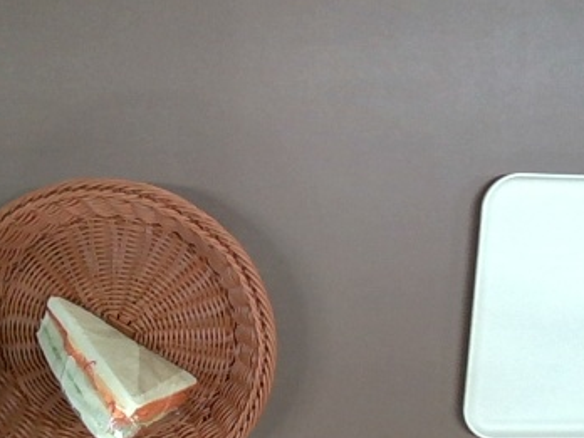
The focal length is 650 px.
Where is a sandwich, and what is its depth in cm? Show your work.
Pixel: (111, 375)
Endpoints: (77, 414), (125, 336)
Span in the image = sqrt((125 - 77)^2 + (414 - 336)^2) = 92 px
True span: about 7.8 cm
Distance = focal length * true span / span in the image = 650 * 7.8 / 92 = 55.1 cm
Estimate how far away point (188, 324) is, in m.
0.607
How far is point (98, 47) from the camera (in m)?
0.569
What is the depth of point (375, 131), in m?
0.594
